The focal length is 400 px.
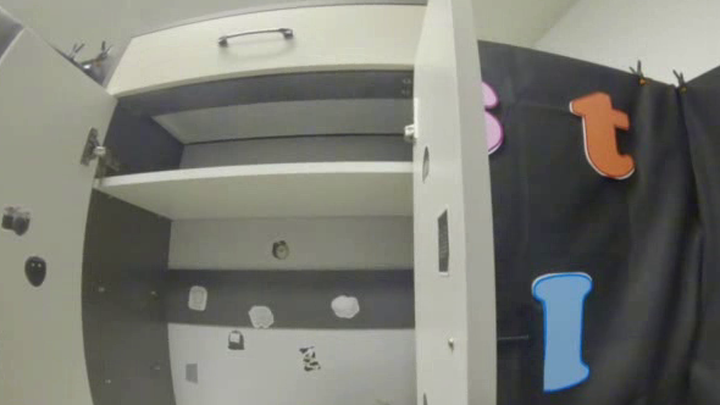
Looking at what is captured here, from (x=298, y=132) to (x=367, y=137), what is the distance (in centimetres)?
13.1

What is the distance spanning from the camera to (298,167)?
1.492 ft

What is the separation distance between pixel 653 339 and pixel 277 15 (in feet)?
3.48

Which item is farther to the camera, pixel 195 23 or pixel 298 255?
pixel 298 255

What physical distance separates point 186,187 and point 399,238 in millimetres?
383

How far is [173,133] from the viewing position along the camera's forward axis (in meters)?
0.69

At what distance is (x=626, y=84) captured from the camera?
88.3 cm

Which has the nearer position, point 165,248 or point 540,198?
point 165,248

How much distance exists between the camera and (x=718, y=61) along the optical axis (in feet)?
2.70

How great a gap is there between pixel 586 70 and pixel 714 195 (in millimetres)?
520

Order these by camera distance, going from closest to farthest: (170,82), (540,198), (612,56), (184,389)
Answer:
(170,82), (184,389), (540,198), (612,56)

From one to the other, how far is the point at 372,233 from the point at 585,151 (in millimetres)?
551

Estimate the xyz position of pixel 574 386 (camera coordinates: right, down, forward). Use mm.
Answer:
(457, 447, 666)

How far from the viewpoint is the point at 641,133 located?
2.706 ft

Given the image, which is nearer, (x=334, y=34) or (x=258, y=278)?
(x=334, y=34)

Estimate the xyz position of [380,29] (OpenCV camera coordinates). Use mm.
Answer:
(17, -278, 506)

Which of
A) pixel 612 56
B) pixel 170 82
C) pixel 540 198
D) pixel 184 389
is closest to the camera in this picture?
pixel 170 82

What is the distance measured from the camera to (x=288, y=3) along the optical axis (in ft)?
1.80

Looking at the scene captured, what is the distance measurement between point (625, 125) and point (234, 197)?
3.025 feet

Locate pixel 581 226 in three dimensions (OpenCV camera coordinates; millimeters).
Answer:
(487, 48, 765)

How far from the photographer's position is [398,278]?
26.93 inches

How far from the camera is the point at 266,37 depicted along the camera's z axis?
51.5 centimetres

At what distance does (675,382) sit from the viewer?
0.63 m
